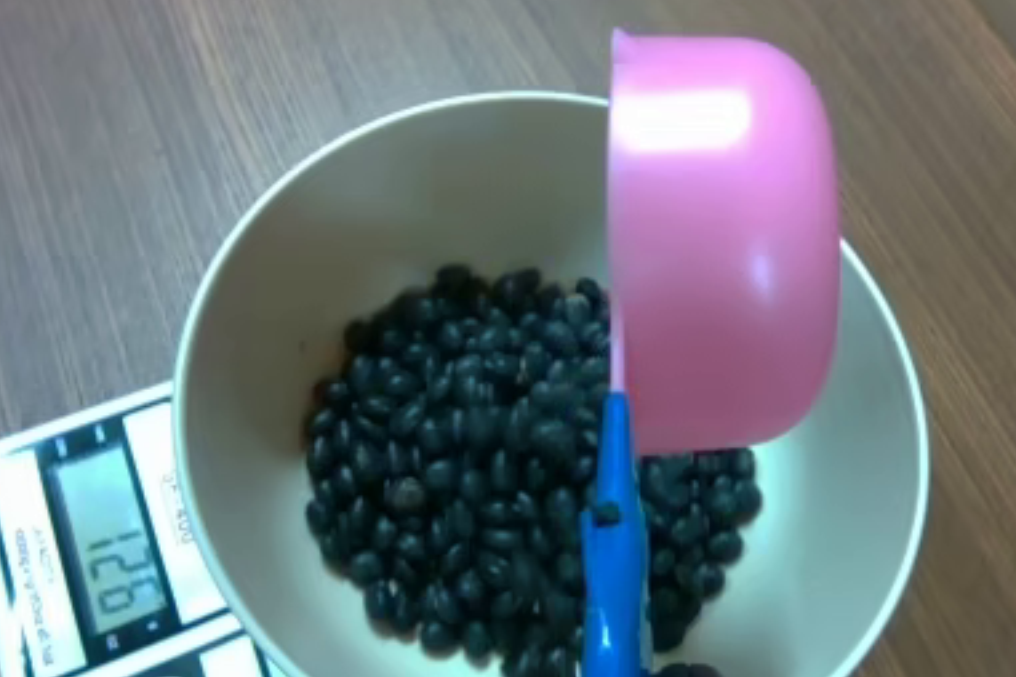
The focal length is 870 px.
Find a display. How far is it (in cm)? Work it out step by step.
Pixel: (92, 478)
Endpoints: (73, 548), (145, 530)
Size in pixels = √((145 − 73)² + (548 − 530)²) = 74 px
True size ≈ 1.9 cm
Depth = focal length × true size / size in pixels = 870 × 1.9 / 74 = 22.3 cm
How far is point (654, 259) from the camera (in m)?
0.128
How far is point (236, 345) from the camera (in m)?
0.195
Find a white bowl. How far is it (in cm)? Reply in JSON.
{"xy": [465, 182], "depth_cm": 23.5}
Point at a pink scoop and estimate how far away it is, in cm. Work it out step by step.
Pixel: (726, 233)
Endpoints: (609, 243), (838, 243)
Size in pixels = 838 − 609 = 229 px
True size ≈ 3.5 cm
Depth = focal length × true size / size in pixels = 870 × 3.5 / 229 = 13.3 cm
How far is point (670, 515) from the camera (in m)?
0.239
